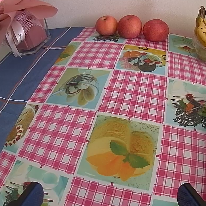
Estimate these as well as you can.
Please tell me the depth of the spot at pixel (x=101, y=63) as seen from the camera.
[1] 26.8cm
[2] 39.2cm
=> [2]
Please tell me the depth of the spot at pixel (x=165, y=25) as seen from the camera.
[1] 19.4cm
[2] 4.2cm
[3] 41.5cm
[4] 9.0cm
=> [3]
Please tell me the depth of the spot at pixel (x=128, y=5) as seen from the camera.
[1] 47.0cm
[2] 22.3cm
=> [1]
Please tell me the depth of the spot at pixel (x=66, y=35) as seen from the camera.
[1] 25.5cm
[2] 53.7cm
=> [2]
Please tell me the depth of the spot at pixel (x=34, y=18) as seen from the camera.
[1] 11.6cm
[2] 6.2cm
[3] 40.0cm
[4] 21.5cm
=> [3]
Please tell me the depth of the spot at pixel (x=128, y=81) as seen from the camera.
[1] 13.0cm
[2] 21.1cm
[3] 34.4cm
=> [3]
